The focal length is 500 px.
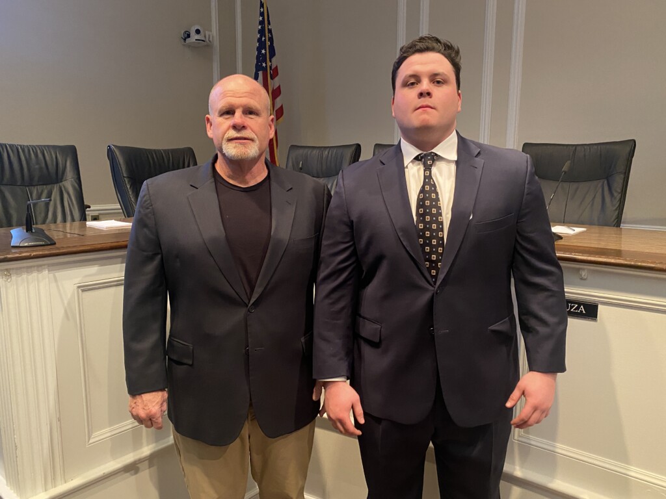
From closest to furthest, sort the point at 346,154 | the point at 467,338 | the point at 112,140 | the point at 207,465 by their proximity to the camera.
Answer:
1. the point at 467,338
2. the point at 207,465
3. the point at 346,154
4. the point at 112,140

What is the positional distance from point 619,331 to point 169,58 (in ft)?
14.3

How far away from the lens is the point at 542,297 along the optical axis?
3.39 feet

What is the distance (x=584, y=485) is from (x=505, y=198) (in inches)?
37.3

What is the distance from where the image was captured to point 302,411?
4.07ft

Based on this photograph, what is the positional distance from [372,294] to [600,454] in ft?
2.87

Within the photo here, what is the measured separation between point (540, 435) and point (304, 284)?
2.85 feet

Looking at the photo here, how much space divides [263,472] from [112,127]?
3.68m

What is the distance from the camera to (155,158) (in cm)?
304

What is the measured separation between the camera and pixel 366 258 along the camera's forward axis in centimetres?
107

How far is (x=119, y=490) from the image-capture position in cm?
164

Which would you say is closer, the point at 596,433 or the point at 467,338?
the point at 467,338

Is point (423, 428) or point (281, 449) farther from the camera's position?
point (281, 449)

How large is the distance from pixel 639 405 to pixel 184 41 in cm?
459

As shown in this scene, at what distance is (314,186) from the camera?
1291mm

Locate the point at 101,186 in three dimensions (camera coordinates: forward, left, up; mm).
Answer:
(4180, 1933, 525)

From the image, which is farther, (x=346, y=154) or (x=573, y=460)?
(x=346, y=154)

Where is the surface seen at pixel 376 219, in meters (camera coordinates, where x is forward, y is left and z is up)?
(1.04, -0.09, 0.06)

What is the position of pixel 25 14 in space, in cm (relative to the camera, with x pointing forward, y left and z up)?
(357, 220, 168)

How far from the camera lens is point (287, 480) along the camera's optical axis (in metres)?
1.30

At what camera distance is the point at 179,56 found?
460cm

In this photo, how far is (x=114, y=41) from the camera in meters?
4.08

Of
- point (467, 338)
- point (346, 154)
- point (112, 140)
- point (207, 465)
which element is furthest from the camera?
point (112, 140)
